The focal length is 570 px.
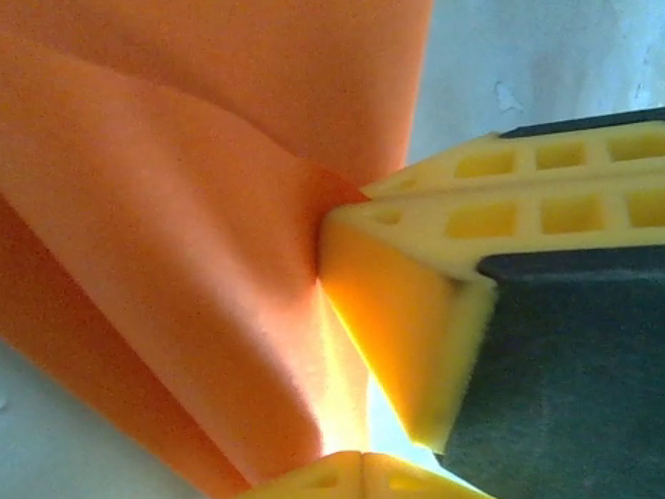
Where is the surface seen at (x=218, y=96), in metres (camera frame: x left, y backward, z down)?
(0.016, -0.080, -0.021)

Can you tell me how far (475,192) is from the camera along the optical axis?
8.7cm

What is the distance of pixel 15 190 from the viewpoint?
0.206ft

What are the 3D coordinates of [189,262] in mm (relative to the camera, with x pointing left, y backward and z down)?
(20, -80, 2)

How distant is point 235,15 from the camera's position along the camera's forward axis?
0.259 feet

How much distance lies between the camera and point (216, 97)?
79mm

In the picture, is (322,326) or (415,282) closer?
(415,282)

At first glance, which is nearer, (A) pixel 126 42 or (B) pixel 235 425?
(A) pixel 126 42

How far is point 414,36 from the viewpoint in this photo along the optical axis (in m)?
0.11

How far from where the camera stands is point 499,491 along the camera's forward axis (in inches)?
3.23

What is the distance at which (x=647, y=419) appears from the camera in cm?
6.6

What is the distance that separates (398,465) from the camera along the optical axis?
8.3 centimetres

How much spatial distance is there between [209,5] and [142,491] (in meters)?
0.07

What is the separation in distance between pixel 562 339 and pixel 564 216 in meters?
0.02

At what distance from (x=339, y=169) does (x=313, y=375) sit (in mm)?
39

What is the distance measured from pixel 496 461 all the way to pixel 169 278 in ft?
0.17

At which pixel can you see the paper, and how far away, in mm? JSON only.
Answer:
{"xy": [166, 215], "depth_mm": 76}
